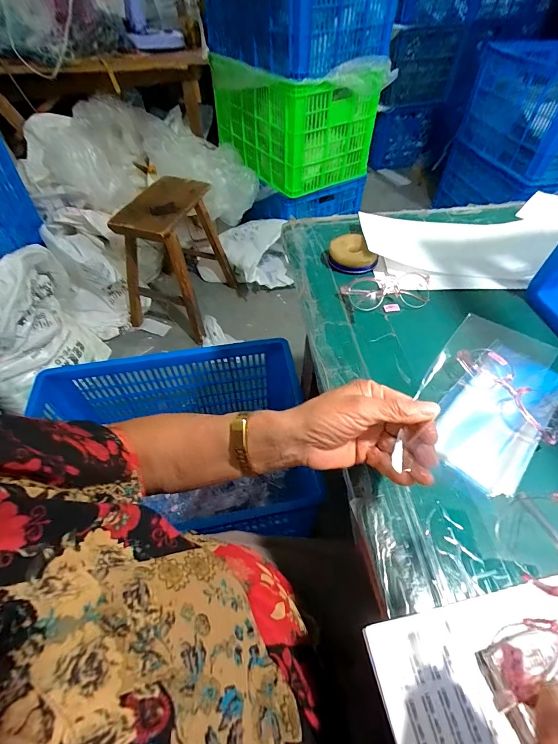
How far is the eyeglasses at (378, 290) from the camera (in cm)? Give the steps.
Endpoints: (338, 295), (429, 290)
True size ≈ 12.4 cm
Apparent size = √((429 − 338)² + (295 − 290)²) = 91 px
Focal length ≈ 350 px
Depth = focal length × true size / apparent size = 350 × 12.4 / 91 = 47.7 cm
